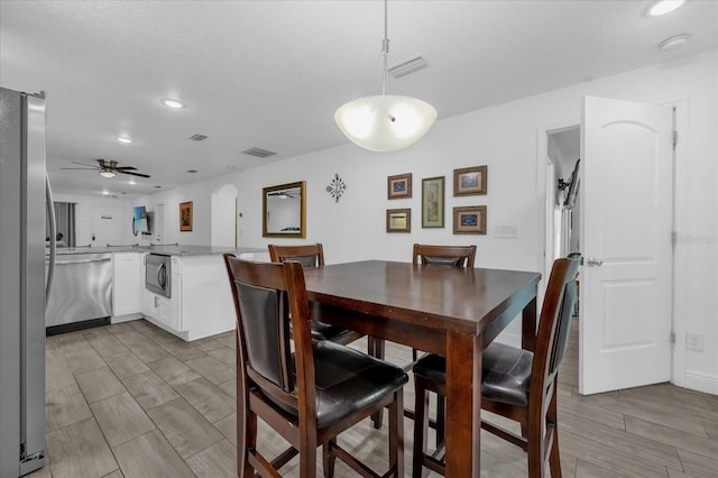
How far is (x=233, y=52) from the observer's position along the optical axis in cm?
220

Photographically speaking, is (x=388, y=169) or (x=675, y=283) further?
(x=388, y=169)

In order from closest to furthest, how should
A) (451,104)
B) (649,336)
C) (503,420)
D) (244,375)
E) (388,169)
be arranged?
(244,375)
(503,420)
(649,336)
(451,104)
(388,169)

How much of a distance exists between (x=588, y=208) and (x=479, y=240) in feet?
3.63

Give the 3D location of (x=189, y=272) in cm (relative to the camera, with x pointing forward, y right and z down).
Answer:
(312, -173, 34)

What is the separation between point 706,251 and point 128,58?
4428 mm

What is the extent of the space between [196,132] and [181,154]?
123 centimetres

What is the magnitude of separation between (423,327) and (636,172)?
244 centimetres

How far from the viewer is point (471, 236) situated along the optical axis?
3.27m

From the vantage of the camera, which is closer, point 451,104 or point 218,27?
point 218,27

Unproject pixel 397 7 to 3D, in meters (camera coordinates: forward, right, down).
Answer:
(1.76, 0.22, -1.33)

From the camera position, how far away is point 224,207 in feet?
22.8

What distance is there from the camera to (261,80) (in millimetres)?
2621

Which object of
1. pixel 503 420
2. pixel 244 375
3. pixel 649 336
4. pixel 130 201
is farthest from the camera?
pixel 130 201

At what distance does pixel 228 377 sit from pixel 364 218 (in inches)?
99.2

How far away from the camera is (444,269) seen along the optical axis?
1.96m

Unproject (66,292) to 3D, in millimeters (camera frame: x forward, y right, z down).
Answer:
(3350, -3185, 581)

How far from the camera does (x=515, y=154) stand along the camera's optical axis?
117 inches

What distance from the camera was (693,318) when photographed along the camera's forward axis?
7.39ft

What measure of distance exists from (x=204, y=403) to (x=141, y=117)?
3107 mm

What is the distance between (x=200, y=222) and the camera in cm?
696

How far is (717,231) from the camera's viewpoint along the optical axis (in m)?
2.18

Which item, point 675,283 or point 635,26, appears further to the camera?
point 675,283
